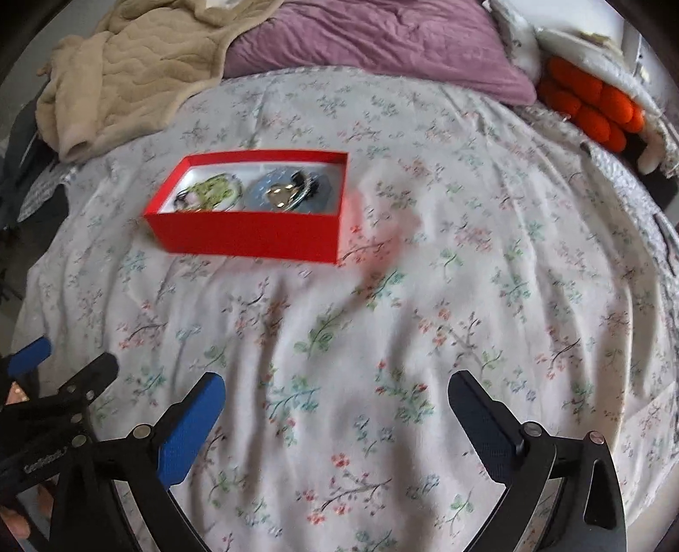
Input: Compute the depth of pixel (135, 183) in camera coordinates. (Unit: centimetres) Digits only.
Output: 31.6
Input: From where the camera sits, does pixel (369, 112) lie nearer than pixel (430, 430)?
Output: No
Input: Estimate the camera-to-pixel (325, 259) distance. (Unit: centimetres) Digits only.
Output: 22.6
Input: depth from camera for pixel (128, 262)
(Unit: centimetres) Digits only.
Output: 21.7
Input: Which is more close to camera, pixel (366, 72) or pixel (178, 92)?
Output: pixel (178, 92)
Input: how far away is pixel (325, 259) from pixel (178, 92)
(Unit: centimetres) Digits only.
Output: 49.5
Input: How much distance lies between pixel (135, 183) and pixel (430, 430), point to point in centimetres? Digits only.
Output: 49.1
